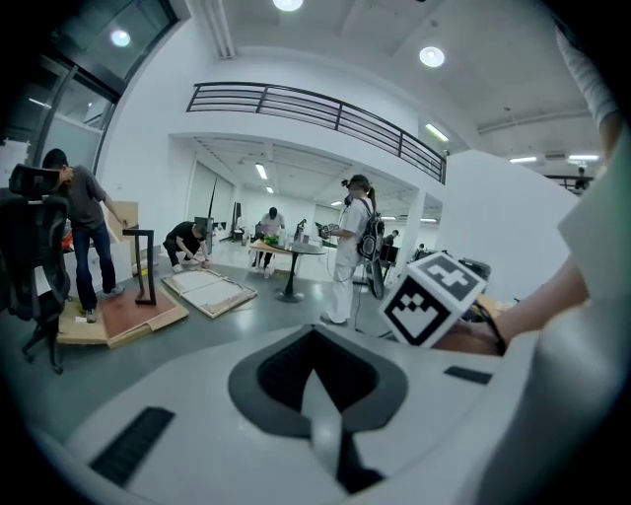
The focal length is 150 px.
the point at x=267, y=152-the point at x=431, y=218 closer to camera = point at x=267, y=152
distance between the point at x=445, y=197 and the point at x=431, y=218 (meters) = 1.38
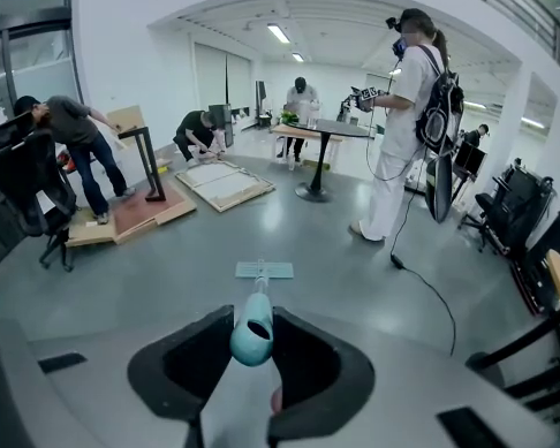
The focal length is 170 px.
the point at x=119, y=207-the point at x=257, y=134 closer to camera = point at x=119, y=207
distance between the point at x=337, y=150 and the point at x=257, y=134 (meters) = 2.95
